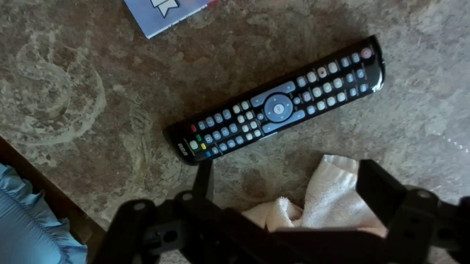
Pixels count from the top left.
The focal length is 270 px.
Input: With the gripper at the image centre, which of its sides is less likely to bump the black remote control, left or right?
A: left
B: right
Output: A: left
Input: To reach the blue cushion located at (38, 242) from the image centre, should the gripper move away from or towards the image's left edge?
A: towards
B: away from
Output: A: towards
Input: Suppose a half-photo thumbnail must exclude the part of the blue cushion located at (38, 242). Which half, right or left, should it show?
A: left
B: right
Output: B: right
